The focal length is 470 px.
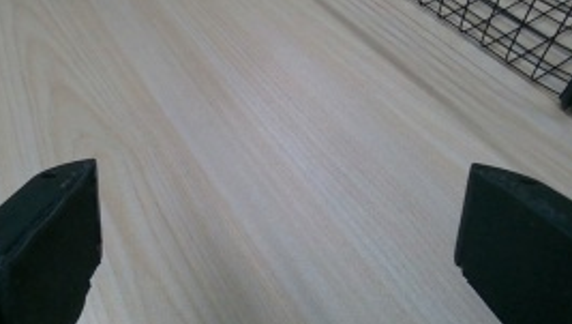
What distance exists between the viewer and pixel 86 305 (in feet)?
0.493

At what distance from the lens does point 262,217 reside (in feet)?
0.559

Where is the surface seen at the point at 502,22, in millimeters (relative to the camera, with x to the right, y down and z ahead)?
(101, -66, 229)

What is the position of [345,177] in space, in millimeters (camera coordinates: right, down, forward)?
(22, 6, 181)

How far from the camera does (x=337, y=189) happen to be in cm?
17.7

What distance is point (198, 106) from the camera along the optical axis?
7.93 inches

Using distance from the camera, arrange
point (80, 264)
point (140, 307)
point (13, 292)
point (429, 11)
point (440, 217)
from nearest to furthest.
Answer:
point (13, 292)
point (80, 264)
point (140, 307)
point (440, 217)
point (429, 11)

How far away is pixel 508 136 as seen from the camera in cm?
19.1

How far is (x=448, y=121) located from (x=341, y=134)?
1.71 inches

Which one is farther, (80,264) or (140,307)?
(140,307)

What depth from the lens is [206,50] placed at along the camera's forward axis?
0.729ft

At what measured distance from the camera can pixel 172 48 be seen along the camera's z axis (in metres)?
0.224

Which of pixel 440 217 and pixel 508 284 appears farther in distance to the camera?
pixel 440 217

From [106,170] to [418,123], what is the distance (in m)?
0.128

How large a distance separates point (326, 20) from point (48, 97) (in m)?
0.140

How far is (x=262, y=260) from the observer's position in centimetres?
16.1

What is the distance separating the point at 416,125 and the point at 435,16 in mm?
71

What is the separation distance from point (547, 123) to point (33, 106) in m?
0.219

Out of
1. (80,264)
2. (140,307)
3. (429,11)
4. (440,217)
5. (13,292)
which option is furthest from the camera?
(429,11)

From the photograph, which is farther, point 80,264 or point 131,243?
point 131,243

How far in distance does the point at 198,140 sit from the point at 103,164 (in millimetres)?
40

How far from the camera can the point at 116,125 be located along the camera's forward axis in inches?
7.69

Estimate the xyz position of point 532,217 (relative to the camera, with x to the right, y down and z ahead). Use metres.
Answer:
(0.040, 0.009, 0.082)
